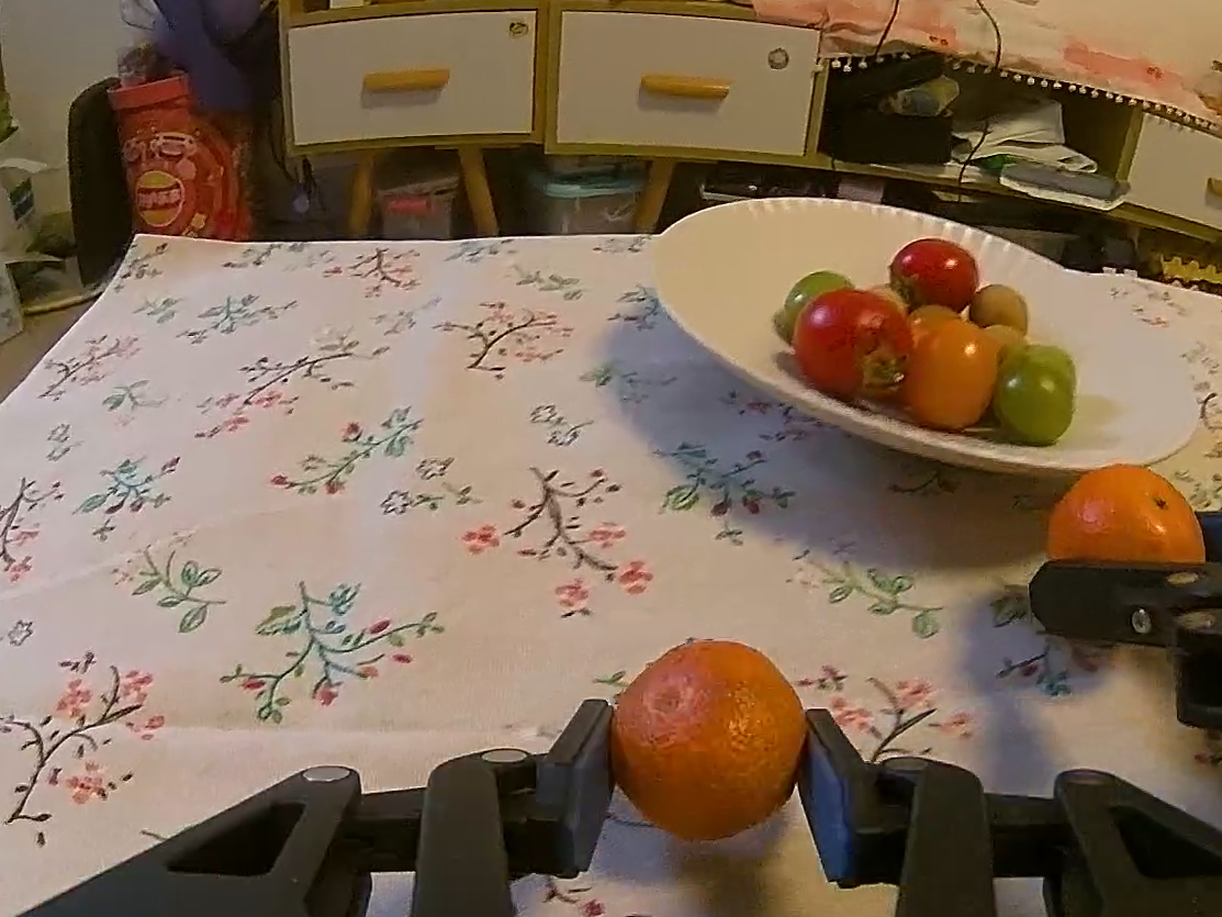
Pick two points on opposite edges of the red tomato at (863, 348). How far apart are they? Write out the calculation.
True size: about 3.7 cm
Opposite edges: (796, 326), (904, 362)
Size in pixels = sqrt((904 - 796)^2 + (362 - 326)^2) = 114 px
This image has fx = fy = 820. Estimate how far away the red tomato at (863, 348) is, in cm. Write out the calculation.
Distance from the camera = focal length * true size / size in pixels = 820 * 3.7 / 114 = 26.6 cm
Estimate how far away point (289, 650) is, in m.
0.19
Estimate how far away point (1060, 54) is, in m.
1.03
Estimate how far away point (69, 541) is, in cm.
20.6
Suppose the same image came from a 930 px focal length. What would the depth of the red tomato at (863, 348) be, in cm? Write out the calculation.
Distance from the camera = focal length * true size / size in pixels = 930 * 3.7 / 114 = 30.2 cm
